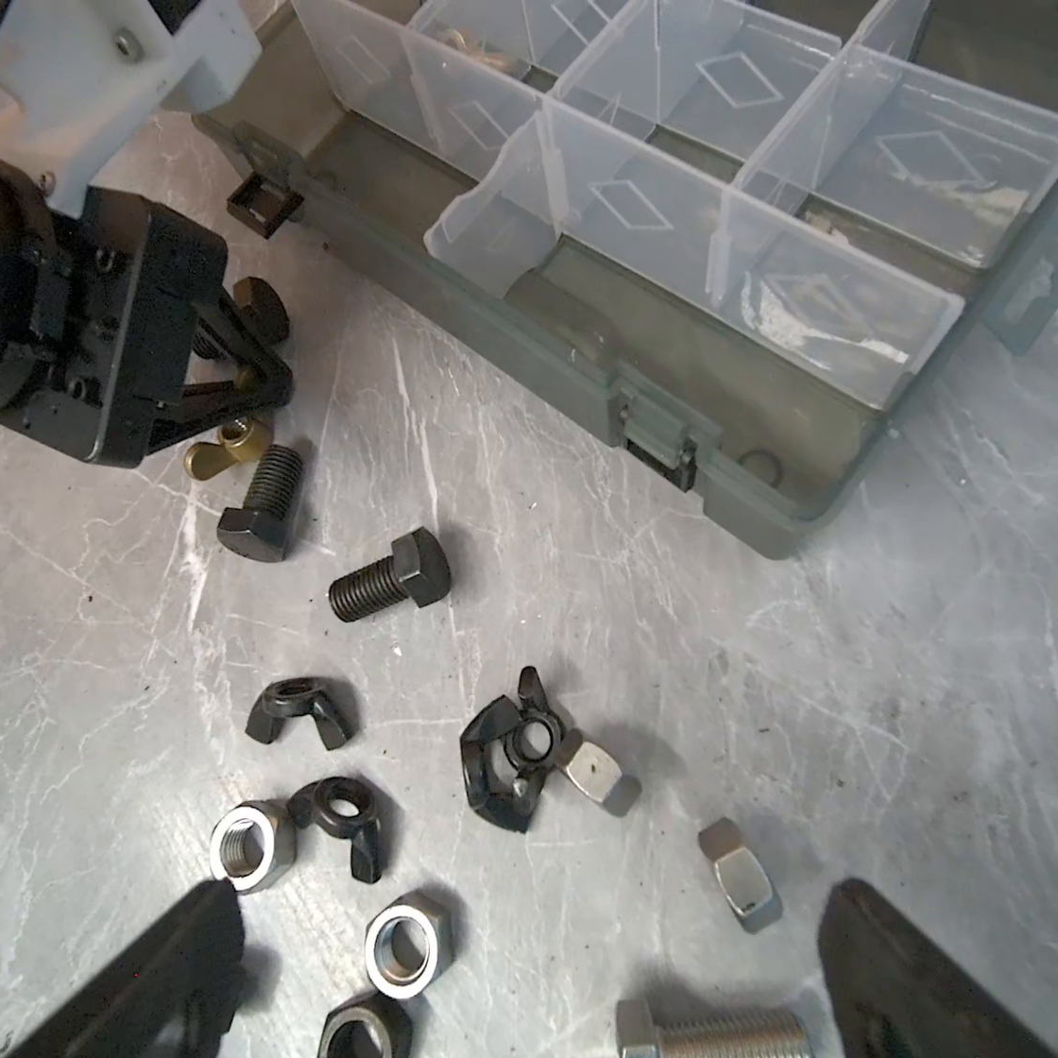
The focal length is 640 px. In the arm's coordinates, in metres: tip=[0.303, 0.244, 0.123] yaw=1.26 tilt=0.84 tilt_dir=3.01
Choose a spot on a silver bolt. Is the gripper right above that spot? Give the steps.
Silver bolt: pixel (741, 1052)
Going straight down, the gripper lands at: (590, 852)
Offset right in the picture ≈ 0.039 m
Offset up in the picture ≈ -0.043 m
Picture right, in the arm's axes = (cos(yaw), sin(yaw)) = (cos(1.26), sin(1.26)) = (0.306, 0.952)
Picture up, in the arm's axes = (-sin(yaw), cos(yaw)) = (-0.952, 0.306)
Move = offset right · picture right + offset up · picture up = 0.039 · (0.306, 0.952) + (-0.043) · (-0.952, 0.306) = (0.053, 0.024) m
Goal = tip + move = (0.303, 0.244) + (0.053, 0.024) = (0.356, 0.268) m
Length of the move = √(0.053² + 0.024²) = 0.058 m
Lined up (within 0.02 m)? 0.058 ≥ 0.02, so no
